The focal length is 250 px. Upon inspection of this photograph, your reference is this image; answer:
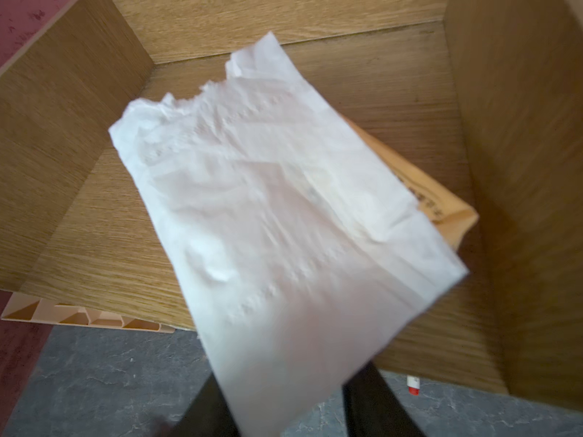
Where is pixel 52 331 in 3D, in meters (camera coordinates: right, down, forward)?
(-0.536, 0.236, 0.551)

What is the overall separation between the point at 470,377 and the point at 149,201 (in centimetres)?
14.6

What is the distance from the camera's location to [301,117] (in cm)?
9.8

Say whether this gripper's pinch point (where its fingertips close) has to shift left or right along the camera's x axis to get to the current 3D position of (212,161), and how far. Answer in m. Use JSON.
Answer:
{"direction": "left", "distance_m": 0.031}

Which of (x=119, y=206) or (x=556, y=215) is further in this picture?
(x=119, y=206)

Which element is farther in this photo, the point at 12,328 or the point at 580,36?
the point at 12,328

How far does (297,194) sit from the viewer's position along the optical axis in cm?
8.8

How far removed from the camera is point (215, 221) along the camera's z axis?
85mm

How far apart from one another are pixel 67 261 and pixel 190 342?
339 mm

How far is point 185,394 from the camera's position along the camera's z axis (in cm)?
42.9

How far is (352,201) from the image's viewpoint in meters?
0.084

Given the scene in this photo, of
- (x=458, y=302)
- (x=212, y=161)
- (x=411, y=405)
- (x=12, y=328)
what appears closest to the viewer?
(x=212, y=161)

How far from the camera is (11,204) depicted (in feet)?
0.581

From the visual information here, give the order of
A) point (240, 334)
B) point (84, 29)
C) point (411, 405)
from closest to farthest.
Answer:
point (240, 334), point (84, 29), point (411, 405)

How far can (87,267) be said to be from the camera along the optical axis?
0.179 meters

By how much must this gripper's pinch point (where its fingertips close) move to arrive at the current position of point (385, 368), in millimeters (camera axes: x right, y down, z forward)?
(42, 14, 16)

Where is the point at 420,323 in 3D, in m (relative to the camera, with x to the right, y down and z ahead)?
(0.061, 0.046, 0.117)

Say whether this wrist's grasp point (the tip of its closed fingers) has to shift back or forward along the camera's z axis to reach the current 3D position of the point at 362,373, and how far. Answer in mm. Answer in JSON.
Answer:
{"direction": "back", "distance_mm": 28}

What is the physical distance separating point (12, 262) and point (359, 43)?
0.323 meters

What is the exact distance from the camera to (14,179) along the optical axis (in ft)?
0.585

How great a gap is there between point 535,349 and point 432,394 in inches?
13.71

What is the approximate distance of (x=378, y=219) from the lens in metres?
0.081

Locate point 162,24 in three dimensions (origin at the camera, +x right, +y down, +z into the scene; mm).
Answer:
(-135, -190, 253)

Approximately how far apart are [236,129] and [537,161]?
0.112 m

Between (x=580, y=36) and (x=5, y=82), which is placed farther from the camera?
(x=5, y=82)

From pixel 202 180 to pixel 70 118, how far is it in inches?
8.31

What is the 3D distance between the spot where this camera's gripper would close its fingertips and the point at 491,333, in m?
0.087
